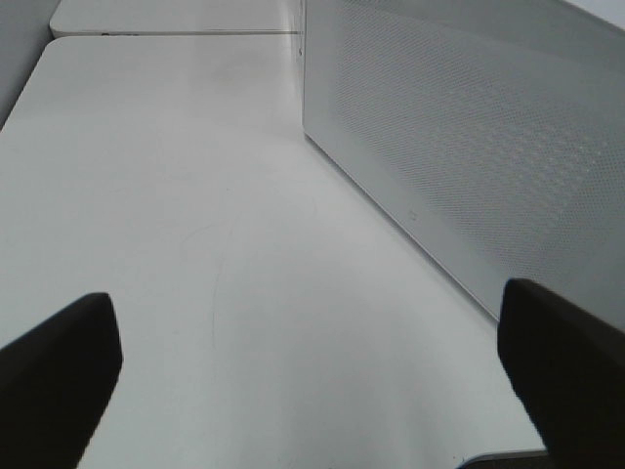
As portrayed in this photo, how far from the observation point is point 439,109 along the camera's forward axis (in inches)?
13.78

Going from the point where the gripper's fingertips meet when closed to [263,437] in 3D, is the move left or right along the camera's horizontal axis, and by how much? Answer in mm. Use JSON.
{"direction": "left", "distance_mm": 33}

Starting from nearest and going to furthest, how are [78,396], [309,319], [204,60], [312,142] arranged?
1. [78,396]
2. [309,319]
3. [312,142]
4. [204,60]

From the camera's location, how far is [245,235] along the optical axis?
460 millimetres

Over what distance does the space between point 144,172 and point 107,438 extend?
268 mm

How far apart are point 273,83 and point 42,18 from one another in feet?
1.155

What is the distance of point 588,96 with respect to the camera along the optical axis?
0.837 feet

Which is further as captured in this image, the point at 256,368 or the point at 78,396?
the point at 256,368

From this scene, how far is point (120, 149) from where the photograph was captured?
538mm

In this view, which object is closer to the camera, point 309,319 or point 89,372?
point 89,372

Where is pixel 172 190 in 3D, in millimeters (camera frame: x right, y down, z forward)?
(-142, -24, 497)

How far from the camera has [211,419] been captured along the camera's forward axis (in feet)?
1.143

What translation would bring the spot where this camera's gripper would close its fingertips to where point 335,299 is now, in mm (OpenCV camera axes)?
(21, 43, 295)

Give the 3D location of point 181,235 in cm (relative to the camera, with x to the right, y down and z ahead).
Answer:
(-12.3, 2.2, 45.8)

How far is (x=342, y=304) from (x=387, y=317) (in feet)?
0.128

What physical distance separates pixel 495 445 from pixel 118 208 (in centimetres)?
38.7

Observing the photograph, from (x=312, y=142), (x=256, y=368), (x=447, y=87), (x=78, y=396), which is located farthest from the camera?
(x=312, y=142)

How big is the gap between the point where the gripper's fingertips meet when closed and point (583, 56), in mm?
219

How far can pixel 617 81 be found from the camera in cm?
23.9

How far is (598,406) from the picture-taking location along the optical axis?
0.283ft

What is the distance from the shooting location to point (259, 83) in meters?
0.626

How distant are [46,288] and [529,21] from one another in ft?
1.359

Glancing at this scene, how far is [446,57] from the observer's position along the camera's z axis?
1.068ft

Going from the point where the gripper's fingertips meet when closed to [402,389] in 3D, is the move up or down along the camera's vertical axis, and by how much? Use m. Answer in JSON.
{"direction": "down", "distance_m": 0.101}

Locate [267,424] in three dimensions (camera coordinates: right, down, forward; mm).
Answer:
(-31, 151, 347)

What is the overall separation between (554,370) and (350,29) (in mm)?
352

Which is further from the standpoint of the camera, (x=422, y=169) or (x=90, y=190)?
(x=90, y=190)
